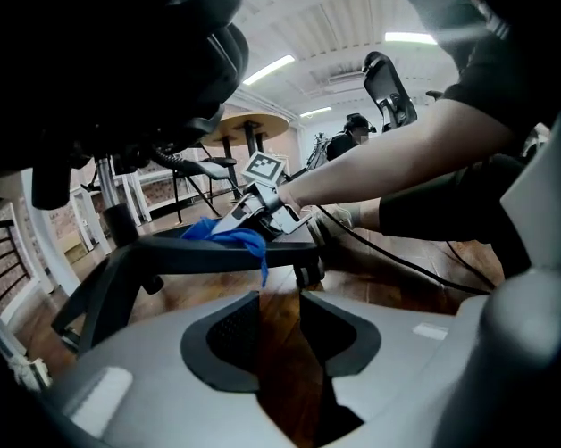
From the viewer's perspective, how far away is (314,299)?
0.300 ft

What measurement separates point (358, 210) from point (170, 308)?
50.9 centimetres

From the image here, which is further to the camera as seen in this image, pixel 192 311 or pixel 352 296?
pixel 352 296

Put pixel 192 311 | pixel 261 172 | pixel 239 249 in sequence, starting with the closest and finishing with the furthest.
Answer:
pixel 192 311 → pixel 239 249 → pixel 261 172

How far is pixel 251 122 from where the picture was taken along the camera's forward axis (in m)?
1.041

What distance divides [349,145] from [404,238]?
117.0 centimetres

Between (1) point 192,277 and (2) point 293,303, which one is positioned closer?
(2) point 293,303

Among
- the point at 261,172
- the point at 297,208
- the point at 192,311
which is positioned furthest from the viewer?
the point at 297,208

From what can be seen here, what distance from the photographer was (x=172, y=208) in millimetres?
1894

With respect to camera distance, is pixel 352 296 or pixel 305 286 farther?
pixel 305 286

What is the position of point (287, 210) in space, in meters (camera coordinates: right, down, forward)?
(0.013, -0.026, 0.252)

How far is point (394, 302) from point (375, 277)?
2.77 inches

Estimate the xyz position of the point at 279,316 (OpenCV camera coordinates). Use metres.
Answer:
(-0.002, 0.159, 0.204)

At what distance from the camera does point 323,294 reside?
97 millimetres

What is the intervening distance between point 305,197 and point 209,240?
0.198m

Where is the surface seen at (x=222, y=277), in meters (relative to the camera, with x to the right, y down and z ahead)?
(-0.146, 0.137, 0.312)

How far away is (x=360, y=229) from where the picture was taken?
428 millimetres

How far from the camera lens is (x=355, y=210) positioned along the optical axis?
0.320 m

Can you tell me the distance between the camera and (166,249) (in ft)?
0.541

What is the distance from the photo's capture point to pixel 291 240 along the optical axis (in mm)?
445

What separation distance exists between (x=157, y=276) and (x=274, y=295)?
0.247m

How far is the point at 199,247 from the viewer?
179 millimetres

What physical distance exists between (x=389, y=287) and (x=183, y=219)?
4.598 ft
